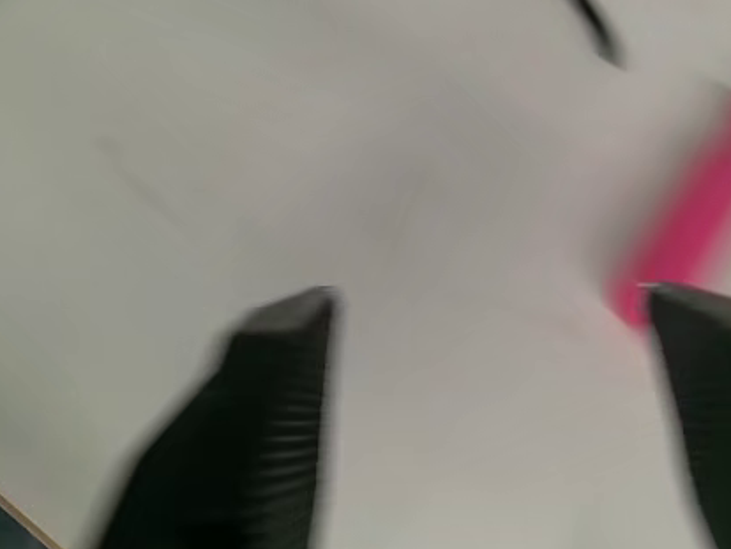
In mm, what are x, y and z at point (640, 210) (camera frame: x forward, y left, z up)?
(206, -85, 20)

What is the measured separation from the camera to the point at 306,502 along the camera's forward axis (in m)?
0.080

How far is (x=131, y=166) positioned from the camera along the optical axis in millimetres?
222

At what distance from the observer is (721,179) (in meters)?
0.191

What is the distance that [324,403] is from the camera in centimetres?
9.1

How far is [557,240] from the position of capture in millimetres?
205

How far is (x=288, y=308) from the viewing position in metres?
0.093

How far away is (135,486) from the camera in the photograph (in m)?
0.071

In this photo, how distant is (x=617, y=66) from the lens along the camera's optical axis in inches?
8.83

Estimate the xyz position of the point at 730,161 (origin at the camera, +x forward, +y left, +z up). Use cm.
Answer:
(19.3, -10.7, 3.3)

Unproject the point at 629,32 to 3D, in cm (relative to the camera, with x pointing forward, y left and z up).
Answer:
(22.8, -9.1, 8.4)

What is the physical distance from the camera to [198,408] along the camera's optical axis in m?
0.074
